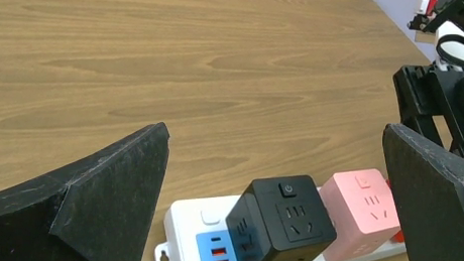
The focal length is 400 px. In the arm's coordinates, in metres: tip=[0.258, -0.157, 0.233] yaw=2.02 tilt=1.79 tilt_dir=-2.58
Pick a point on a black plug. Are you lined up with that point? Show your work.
Black plug: pixel (280, 228)
Going straight down, the gripper lands: below the image
Error right in the image ~ 0.064 m
Error up in the image ~ 0.059 m
Image right, in the arm's axes = (cos(yaw), sin(yaw)) = (cos(2.02), sin(2.02)) = (-0.434, 0.901)
Image up, in the arm's axes = (-sin(yaw), cos(yaw)) = (-0.901, -0.434)
Move = error right * image right + error up * image up = 0.064 * (-0.434, 0.901) + 0.059 * (-0.901, -0.434) = (-0.081, 0.032) m
Goal = tip + move = (0.258, -0.157) + (-0.081, 0.032) = (0.177, -0.125) m
Length of the move = sqrt((-0.081)**2 + 0.032**2) = 0.087 m
Lined up (within 0.02 m)? 0.087 >= 0.02, so no
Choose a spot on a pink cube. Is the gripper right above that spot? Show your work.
Pink cube: pixel (359, 201)
Going straight down, the gripper lands: below the image
Error right in the image ~ 0.137 m
Error up in the image ~ 0.105 m
Image right, in the arm's axes = (cos(yaw), sin(yaw)) = (cos(2.02), sin(2.02)) = (-0.434, 0.901)
Image up, in the arm's axes = (-sin(yaw), cos(yaw)) = (-0.901, -0.434)
Move = error right * image right + error up * image up = 0.137 * (-0.434, 0.901) + 0.105 * (-0.901, -0.434) = (-0.154, 0.078) m
Goal = tip + move = (0.258, -0.157) + (-0.154, 0.078) = (0.104, -0.079) m
Length of the move = sqrt((-0.154)**2 + 0.078**2) = 0.173 m
Lined up (within 0.02 m)? 0.173 >= 0.02, so no
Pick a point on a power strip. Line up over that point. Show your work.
Power strip: pixel (193, 218)
Going straight down, the gripper lands: below the image
Error right in the image ~ 0.009 m
Error up in the image ~ 0.086 m
Image right, in the arm's axes = (cos(yaw), sin(yaw)) = (cos(2.02), sin(2.02)) = (-0.434, 0.901)
Image up, in the arm's axes = (-sin(yaw), cos(yaw)) = (-0.901, -0.434)
Move = error right * image right + error up * image up = 0.009 * (-0.434, 0.901) + 0.086 * (-0.901, -0.434) = (-0.081, -0.029) m
Goal = tip + move = (0.258, -0.157) + (-0.081, -0.029) = (0.177, -0.186) m
Length of the move = sqrt((-0.081)**2 + (-0.029)**2) = 0.086 m
Already lined up (within 0.02 m)? 0.086 >= 0.02, so no
